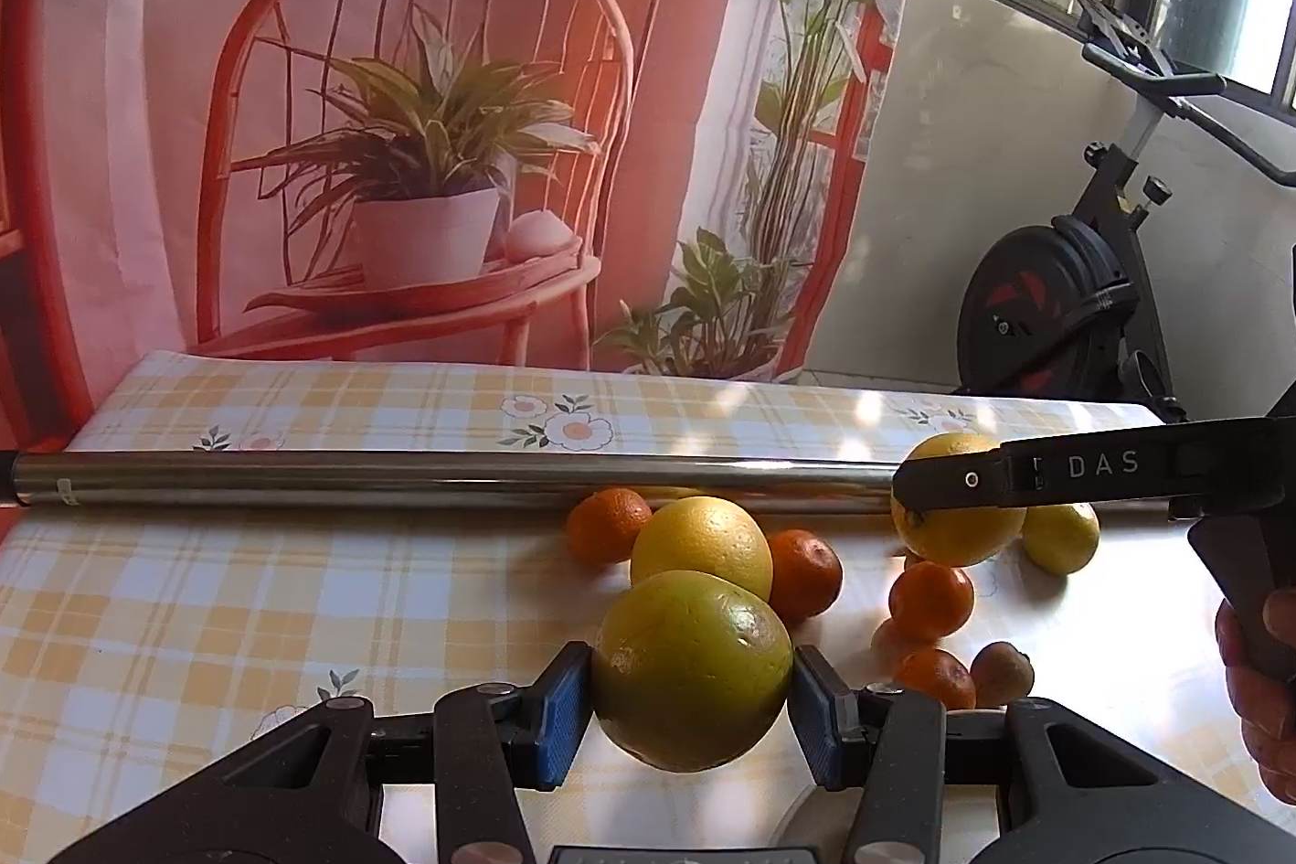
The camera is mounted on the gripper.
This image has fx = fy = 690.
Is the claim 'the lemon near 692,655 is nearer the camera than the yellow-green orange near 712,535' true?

yes

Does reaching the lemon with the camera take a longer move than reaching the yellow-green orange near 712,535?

no

